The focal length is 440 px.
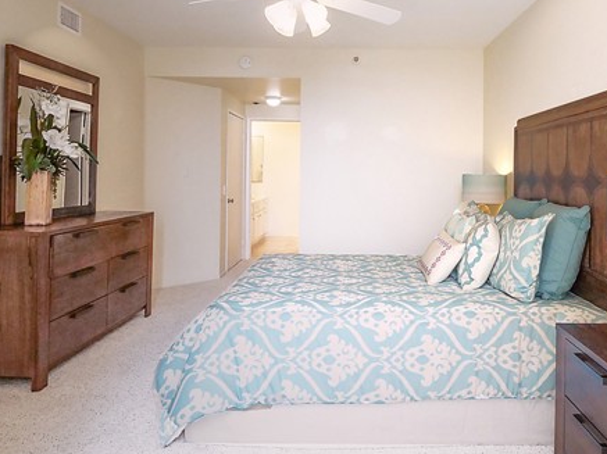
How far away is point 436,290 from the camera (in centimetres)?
236

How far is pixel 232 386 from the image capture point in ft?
6.95

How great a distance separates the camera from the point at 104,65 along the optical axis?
13.1 feet

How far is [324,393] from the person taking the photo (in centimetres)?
209

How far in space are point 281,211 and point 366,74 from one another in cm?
514

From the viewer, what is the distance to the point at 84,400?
264 centimetres

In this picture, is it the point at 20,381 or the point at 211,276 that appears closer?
the point at 20,381

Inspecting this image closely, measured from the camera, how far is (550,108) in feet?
9.09

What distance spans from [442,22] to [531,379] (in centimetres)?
288

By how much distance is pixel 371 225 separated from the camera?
451 cm

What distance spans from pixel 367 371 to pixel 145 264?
8.47 ft

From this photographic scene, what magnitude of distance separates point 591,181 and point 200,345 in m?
2.21

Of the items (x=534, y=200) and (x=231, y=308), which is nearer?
(x=231, y=308)

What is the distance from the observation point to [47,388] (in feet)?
9.19

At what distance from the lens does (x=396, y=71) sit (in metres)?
4.34

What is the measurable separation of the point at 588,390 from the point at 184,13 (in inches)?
145

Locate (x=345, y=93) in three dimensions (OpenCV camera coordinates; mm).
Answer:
(438, -1379, 4410)

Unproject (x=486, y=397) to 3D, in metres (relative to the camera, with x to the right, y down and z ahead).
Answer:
(0.86, 0.80, 2.04)

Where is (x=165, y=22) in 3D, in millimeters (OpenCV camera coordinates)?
(-1191, -1793, 3834)

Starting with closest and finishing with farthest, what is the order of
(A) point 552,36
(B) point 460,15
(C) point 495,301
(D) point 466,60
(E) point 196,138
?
(C) point 495,301 < (A) point 552,36 < (B) point 460,15 < (D) point 466,60 < (E) point 196,138

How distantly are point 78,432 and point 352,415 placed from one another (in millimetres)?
1350

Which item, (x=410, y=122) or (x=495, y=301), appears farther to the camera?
(x=410, y=122)

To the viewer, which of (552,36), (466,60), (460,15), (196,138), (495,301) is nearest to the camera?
(495,301)
